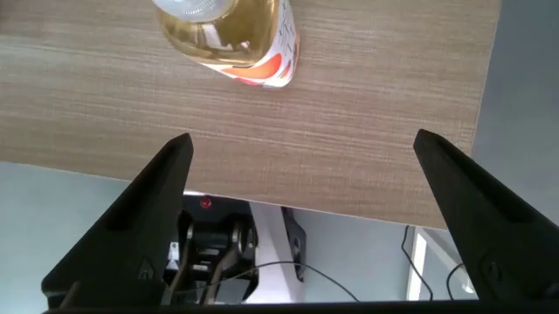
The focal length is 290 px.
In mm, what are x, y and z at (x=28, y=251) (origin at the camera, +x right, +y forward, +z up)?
(-1110, 1253, -424)

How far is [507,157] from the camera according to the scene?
0.922 metres

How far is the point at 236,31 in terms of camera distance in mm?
130

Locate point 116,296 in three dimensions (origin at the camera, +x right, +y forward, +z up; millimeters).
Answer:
(-35, 61, -30)

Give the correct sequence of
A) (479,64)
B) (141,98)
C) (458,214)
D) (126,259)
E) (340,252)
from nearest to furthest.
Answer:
(126,259) < (458,214) < (479,64) < (141,98) < (340,252)

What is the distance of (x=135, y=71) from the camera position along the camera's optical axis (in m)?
0.300

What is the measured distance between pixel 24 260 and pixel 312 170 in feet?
5.223

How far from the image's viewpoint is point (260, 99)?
0.282 meters

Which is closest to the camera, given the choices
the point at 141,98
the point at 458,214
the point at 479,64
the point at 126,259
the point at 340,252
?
the point at 126,259

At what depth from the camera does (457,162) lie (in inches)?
3.72

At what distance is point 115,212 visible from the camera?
0.078m

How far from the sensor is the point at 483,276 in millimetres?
80

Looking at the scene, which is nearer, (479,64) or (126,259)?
(126,259)

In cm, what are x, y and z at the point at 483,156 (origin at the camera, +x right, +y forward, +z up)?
(67.5, 93.1, -0.1)

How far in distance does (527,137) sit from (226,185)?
1.054 meters

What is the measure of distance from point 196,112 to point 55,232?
1317mm

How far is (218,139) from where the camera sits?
0.963ft

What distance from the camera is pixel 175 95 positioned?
0.296 meters

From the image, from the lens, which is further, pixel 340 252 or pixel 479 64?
pixel 340 252

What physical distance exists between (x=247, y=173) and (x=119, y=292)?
0.761ft

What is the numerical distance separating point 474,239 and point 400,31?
0.744 ft

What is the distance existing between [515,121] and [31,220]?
1.898 meters

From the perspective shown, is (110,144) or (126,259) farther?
(110,144)
